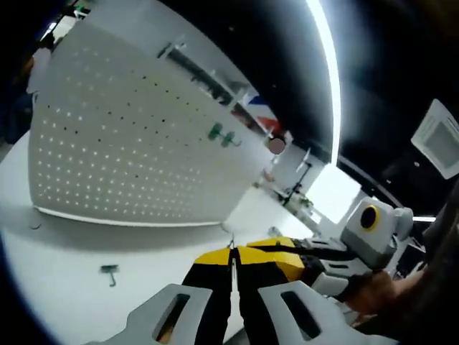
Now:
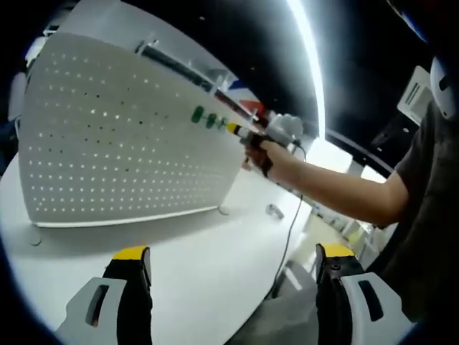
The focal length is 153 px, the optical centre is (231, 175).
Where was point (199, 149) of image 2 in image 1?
[211, 166]
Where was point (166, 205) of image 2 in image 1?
[170, 215]
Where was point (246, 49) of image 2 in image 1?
[270, 66]
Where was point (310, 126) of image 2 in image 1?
[323, 150]
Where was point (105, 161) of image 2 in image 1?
[115, 164]
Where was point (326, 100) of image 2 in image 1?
[342, 126]
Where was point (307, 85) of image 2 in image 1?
[325, 109]
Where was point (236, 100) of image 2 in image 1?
[254, 116]
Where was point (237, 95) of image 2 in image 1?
[256, 111]
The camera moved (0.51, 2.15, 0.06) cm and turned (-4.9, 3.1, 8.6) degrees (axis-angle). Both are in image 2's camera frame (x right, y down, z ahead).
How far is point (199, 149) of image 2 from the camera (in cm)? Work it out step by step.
In image 1: (211, 166)
Lens distortion: small
With the camera's turn undone = (211, 166) rotated by (4.9, -3.1, -8.6) degrees = (200, 156)
Shift in y = 156 - 149 = 7 px, too small to triangulate
Depth by eye ~ 40.8 cm
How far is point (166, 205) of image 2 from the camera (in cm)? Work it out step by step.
In image 1: (170, 215)
Lens distortion: too large to triangulate
Depth by eye ~ 41.5 cm
